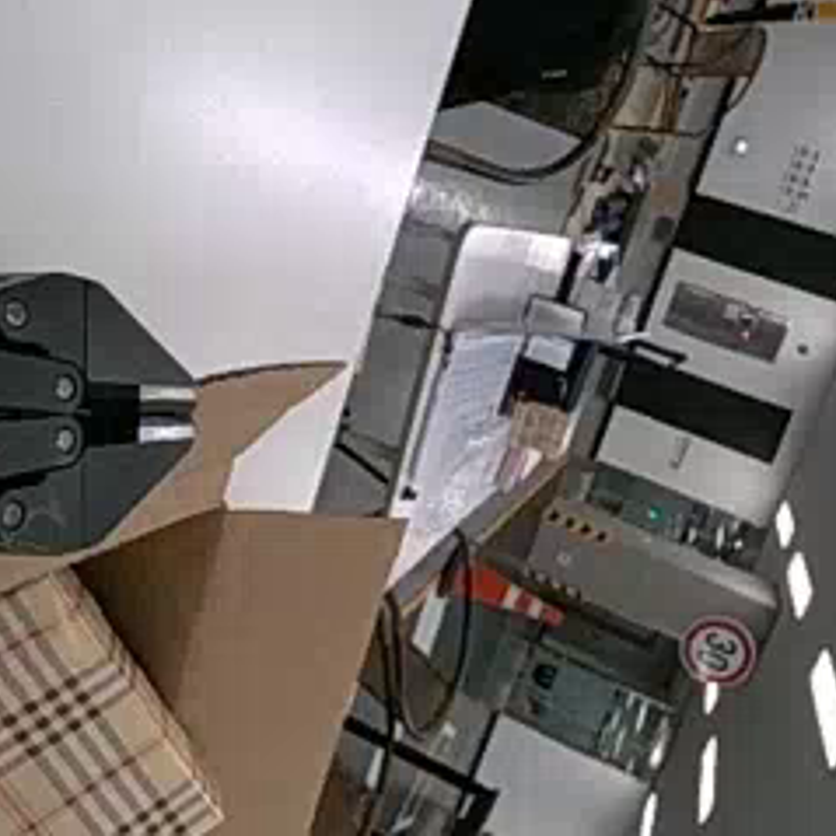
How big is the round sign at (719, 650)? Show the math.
Physical size ≈ 44.9 cm
Opposite edges: (683, 650), (757, 650)
Apparent size = 757 - 683 = 74 px
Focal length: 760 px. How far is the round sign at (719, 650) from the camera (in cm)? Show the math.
Depth = focal length · physical size / apparent size = 760 · 44.9 / 74 = 461.1 cm
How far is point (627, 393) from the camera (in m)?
10.305
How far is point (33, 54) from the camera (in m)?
0.255
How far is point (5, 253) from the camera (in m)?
0.272
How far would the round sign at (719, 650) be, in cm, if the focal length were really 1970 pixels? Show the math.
Depth = focal length · physical size / apparent size = 1970 · 44.9 / 74 = 1195.3 cm
